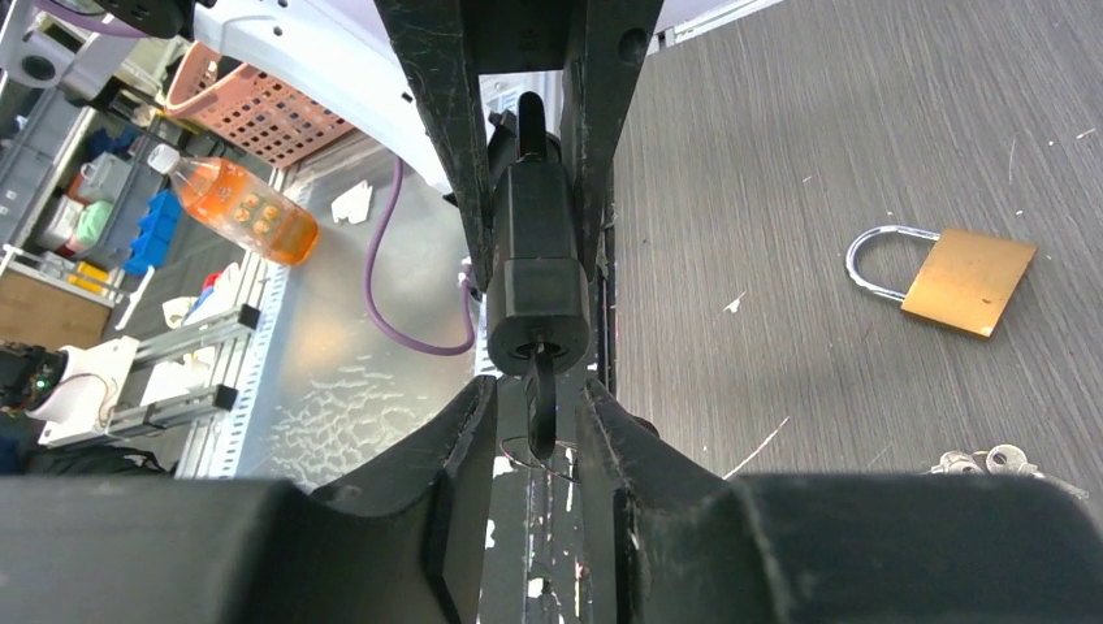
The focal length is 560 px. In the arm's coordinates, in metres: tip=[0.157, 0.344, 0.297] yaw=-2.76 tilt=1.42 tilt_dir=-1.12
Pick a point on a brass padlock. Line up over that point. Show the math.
Brass padlock: pixel (974, 265)
Going straight down, the gripper lands at: (533, 387)
Offset right in the image ≈ 0.178 m
Offset up in the image ≈ 0.144 m
Image right, in the arm's axes = (cos(yaw), sin(yaw)) = (cos(-2.76), sin(-2.76)) = (-0.928, -0.372)
Image up, in the arm's axes = (-sin(yaw), cos(yaw)) = (0.372, -0.928)
Move = offset right * image right + offset up * image up = 0.178 * (-0.928, -0.372) + 0.144 * (0.372, -0.928) = (-0.112, -0.200) m
Target = tip + move = (0.157, 0.344) + (-0.112, -0.200) = (0.045, 0.144) m
Distance to move = sqrt((-0.112)^2 + (-0.200)^2) = 0.229 m
Lined up already (within 0.02 m)? 0.229 >= 0.02, so no
